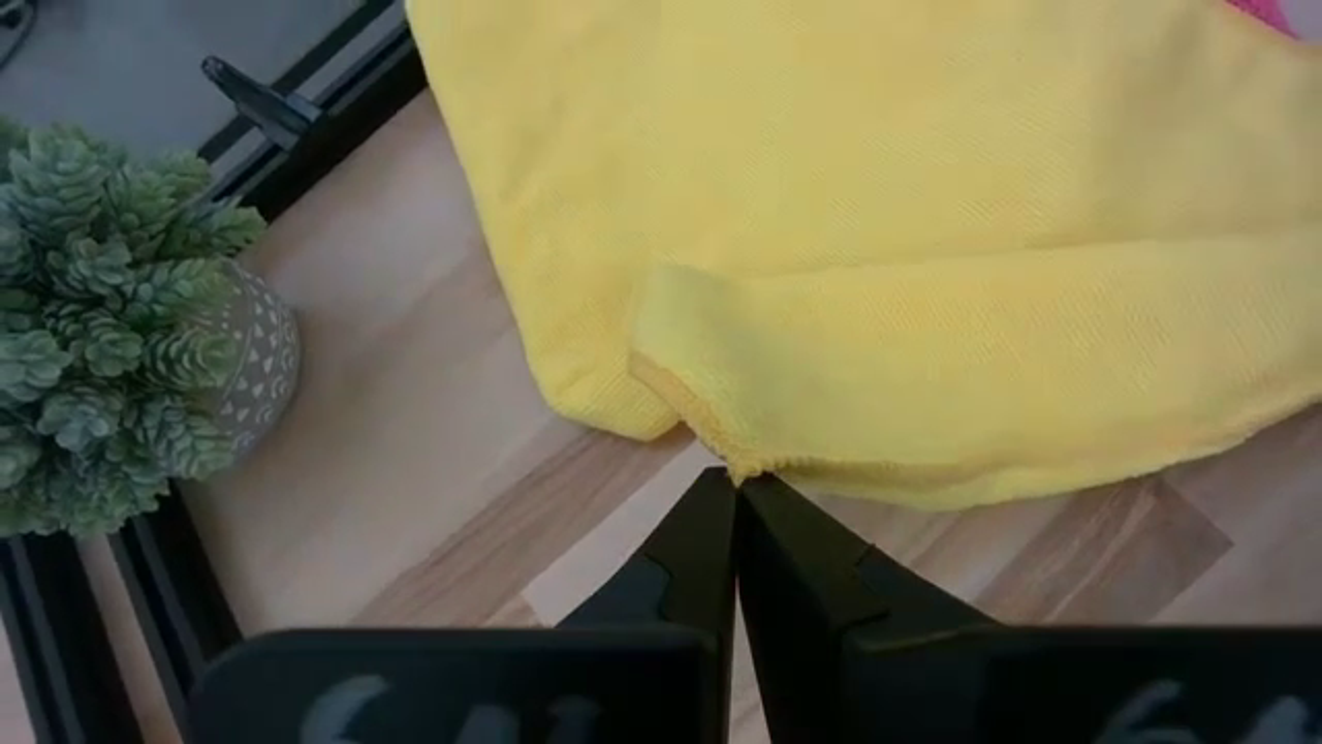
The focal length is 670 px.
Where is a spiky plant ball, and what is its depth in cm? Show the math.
Pixel: (120, 244)
Edges: (132, 158), (132, 515)
Size in the image = 515 - 158 = 357 px
True size: about 11.7 cm
Depth = focal length * true size / size in the image = 670 * 11.7 / 357 = 22.0 cm
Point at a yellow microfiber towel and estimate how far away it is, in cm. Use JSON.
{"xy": [905, 234], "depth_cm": 22.8}
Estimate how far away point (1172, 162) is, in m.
0.217
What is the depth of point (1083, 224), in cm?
21.6
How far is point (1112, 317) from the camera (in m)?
0.195
